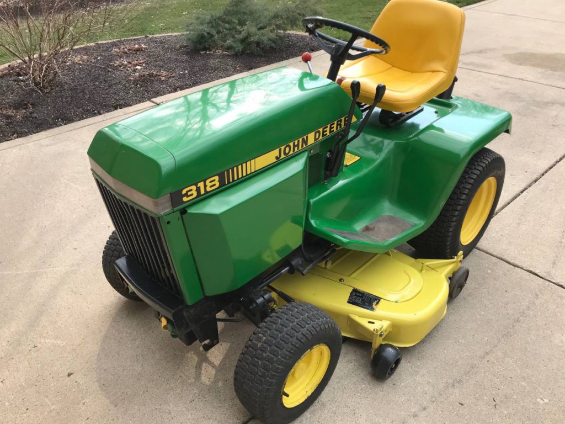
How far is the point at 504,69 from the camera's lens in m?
5.29

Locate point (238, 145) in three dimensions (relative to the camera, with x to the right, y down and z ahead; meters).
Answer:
(-0.15, -0.23, 1.67)

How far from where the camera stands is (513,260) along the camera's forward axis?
269 centimetres

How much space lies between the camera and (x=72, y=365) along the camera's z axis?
84.9 inches

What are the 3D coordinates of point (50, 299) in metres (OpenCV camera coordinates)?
(-1.20, 0.45, 2.50)

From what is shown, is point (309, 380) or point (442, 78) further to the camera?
point (442, 78)

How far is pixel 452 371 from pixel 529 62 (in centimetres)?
467

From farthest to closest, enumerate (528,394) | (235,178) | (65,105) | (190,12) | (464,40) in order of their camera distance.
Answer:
(190,12)
(464,40)
(65,105)
(528,394)
(235,178)

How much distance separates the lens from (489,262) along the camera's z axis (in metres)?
2.68

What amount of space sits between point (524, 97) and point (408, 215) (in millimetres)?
3065

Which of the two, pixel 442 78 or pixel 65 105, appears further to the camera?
pixel 65 105

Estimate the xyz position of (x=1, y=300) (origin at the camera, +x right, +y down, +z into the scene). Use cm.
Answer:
(-146, 46, 252)

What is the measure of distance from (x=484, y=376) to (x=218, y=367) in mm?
1145

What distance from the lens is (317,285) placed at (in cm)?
217

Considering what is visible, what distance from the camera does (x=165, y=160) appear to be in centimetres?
152

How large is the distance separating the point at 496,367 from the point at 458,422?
0.35m

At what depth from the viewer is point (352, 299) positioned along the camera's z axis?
2094 millimetres

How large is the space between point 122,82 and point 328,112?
3493mm

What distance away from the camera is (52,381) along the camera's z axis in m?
2.09

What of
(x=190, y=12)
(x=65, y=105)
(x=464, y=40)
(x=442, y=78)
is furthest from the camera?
(x=190, y=12)

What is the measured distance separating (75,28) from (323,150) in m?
4.05

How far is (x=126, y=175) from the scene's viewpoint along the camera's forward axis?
1.58 metres

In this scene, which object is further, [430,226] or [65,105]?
[65,105]
